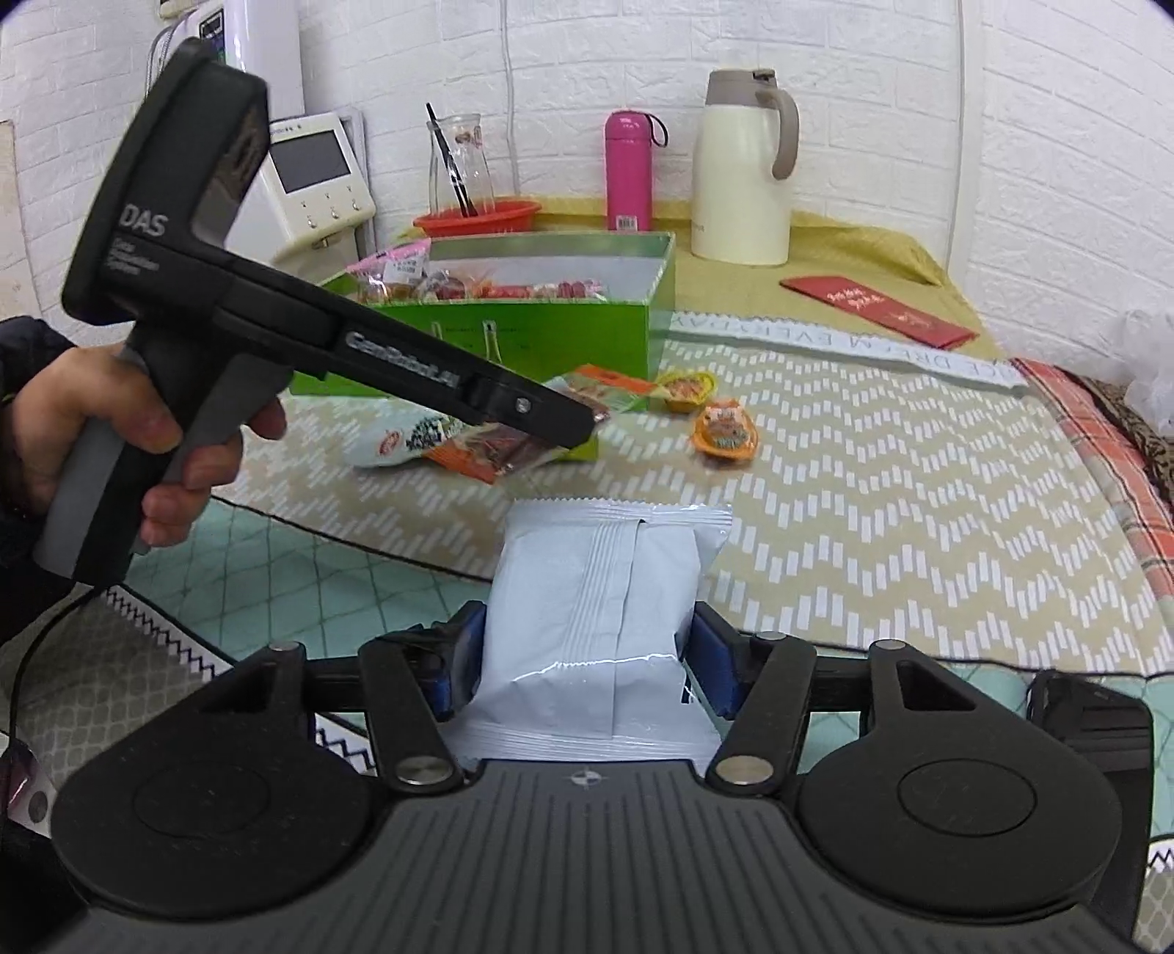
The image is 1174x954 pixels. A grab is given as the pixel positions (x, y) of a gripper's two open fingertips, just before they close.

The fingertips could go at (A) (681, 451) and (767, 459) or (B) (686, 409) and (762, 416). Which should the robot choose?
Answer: A

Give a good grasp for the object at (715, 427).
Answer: [[676, 434], [775, 445]]

